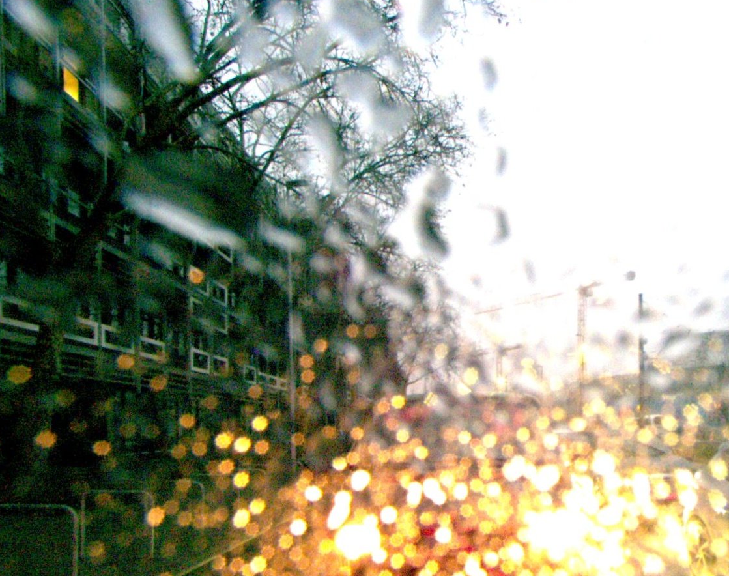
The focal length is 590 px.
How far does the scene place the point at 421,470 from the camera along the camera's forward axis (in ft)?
17.3

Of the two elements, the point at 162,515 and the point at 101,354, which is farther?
the point at 101,354

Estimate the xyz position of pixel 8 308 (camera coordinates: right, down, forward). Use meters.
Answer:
(-10.68, 0.99, 21.24)

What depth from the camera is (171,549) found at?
8714 mm

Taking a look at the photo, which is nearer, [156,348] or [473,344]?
[156,348]

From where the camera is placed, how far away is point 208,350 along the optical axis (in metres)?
33.1

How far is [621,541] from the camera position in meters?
8.42

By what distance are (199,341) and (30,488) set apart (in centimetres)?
2215

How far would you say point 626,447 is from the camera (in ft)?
34.5

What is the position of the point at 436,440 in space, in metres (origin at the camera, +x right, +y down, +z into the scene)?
(0.68, 1.39, 5.31)

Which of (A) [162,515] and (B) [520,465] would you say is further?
(A) [162,515]

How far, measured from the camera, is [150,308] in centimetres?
3017

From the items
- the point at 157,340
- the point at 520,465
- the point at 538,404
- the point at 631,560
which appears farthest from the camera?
the point at 538,404

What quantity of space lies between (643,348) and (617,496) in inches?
1168

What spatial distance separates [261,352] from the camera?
40.8 metres

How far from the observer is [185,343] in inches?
1319

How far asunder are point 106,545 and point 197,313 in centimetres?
2301

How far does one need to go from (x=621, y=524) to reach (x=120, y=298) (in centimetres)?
2386

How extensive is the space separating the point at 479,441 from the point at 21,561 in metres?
6.56

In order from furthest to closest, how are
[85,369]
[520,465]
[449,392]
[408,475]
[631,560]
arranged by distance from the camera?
[449,392] → [85,369] → [631,560] → [408,475] → [520,465]

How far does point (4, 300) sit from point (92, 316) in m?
7.05

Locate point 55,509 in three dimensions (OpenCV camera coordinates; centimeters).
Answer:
(-576, 430, 1192)

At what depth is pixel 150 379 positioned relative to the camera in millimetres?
26783
